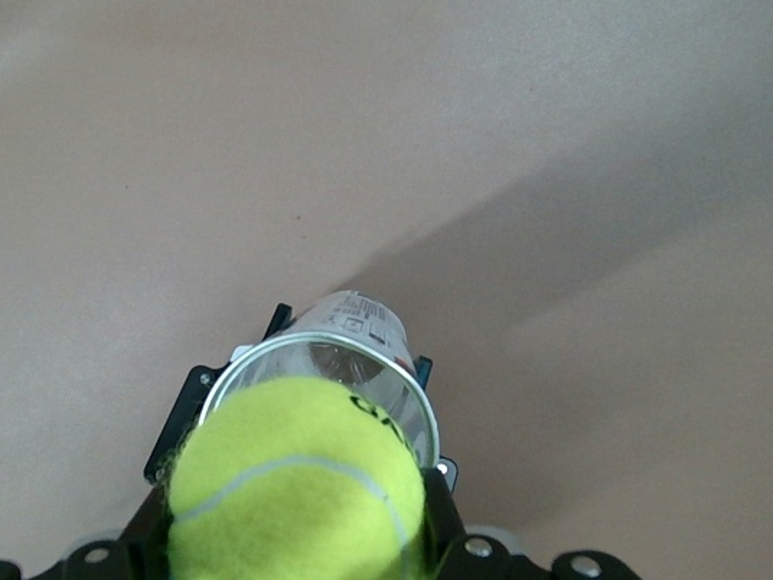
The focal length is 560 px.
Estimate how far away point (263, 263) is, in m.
0.374
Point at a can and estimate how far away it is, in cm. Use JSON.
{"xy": [346, 339], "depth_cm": 17.2}
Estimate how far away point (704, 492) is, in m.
0.368
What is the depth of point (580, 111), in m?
0.340
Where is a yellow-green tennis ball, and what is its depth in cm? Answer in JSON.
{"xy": [299, 495], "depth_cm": 11.4}
